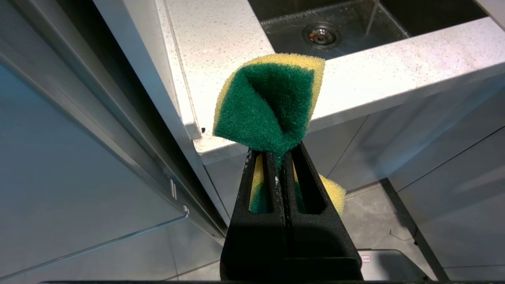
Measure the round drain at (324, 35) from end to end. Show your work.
Physical size ≈ 11.7 cm
Edge pixels: (302, 35), (340, 35)
Size in pixels = 340 − 302 = 38 px
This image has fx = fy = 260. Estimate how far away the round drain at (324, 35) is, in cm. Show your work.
Depth = focal length × physical size ÷ size in pixels = 260 × 11.7 ÷ 38 = 80.1 cm
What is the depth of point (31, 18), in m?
0.149
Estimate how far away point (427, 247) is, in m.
1.009
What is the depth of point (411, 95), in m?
0.414
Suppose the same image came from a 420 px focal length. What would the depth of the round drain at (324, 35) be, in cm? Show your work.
Depth = focal length × physical size ÷ size in pixels = 420 × 11.7 ÷ 38 = 129.3 cm
